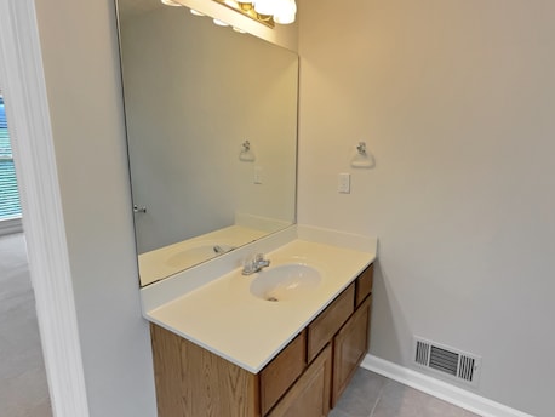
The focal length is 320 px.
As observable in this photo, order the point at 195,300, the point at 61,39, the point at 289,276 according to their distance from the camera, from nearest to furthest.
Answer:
the point at 61,39, the point at 195,300, the point at 289,276

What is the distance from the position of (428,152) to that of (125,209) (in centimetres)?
143

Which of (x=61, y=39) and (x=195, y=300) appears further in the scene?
(x=195, y=300)

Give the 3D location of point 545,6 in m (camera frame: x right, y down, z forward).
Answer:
(1.09, -0.82, 1.26)

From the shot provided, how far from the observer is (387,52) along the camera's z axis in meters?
1.63

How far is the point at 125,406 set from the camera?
1.22m

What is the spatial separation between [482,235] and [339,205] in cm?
75

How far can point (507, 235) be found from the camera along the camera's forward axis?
4.89 ft

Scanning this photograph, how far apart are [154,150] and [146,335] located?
726mm

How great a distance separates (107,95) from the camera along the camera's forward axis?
40.4 inches

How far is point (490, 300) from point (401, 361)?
64 centimetres

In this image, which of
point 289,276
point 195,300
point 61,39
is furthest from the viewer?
point 289,276

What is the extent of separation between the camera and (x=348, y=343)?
1.65 meters

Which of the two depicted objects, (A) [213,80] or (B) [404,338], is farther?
(B) [404,338]

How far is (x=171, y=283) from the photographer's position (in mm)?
1295

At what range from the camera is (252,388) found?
0.98 meters

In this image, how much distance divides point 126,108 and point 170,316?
77cm

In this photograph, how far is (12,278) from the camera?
10.7 ft

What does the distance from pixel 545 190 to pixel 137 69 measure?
174cm

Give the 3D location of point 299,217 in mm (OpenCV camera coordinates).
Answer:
(151, 59, 2112)

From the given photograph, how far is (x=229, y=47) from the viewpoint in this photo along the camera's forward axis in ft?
4.99

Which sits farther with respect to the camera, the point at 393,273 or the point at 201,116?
the point at 393,273

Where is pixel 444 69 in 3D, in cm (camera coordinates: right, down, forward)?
(80, -67, 150)
